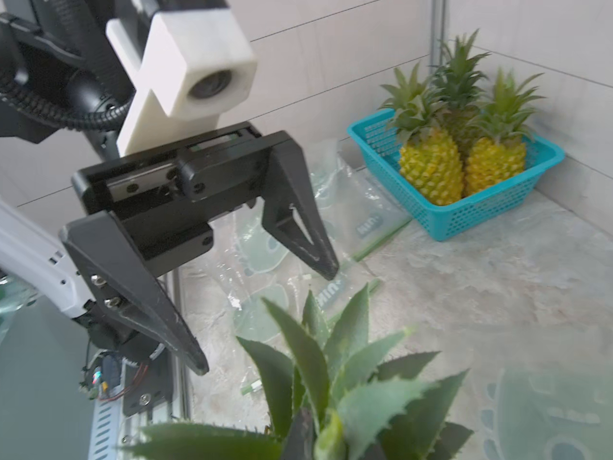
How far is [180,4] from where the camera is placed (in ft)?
0.404

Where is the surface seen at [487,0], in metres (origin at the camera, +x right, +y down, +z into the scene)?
(0.322, -0.380, 0.561)

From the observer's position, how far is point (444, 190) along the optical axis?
560 millimetres

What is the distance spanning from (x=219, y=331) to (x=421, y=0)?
29.58 inches

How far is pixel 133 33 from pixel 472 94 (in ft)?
1.889

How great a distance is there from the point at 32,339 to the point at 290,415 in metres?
0.787

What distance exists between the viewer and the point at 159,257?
203 millimetres

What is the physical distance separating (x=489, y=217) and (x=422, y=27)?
1.431 feet

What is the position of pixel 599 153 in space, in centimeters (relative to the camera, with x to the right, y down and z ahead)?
(45.8, -11.1, 47.7)

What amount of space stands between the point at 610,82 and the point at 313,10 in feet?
1.682

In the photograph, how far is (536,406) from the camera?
0.375 m

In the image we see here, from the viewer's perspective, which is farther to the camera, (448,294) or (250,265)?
(250,265)

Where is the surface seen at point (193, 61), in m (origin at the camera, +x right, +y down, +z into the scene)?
(-0.040, -0.056, 0.119)

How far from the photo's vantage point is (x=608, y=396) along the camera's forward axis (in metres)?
0.363

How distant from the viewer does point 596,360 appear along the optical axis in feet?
1.286

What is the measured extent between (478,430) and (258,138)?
15.86 inches

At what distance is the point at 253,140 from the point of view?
0.674ft

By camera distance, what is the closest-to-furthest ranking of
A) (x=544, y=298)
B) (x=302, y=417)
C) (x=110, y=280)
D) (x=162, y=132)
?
(x=302, y=417) < (x=110, y=280) < (x=162, y=132) < (x=544, y=298)

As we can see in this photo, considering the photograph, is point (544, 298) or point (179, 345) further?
point (544, 298)

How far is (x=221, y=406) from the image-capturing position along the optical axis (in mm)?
477

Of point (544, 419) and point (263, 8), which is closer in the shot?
point (544, 419)

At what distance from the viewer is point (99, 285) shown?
179 millimetres

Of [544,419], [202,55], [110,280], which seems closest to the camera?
[202,55]
